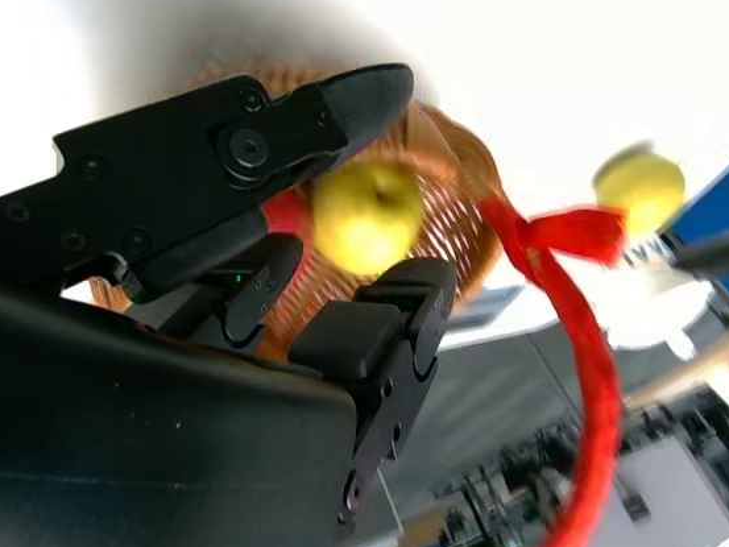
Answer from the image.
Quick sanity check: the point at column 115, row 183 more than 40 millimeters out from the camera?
yep
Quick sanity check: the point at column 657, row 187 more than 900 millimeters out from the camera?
nope
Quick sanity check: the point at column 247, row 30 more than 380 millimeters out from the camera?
nope
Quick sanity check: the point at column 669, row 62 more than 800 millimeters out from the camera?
nope
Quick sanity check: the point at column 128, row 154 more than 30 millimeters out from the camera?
yep
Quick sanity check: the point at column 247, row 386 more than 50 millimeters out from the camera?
yep
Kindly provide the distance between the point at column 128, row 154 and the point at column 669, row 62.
roughly 385 millimeters
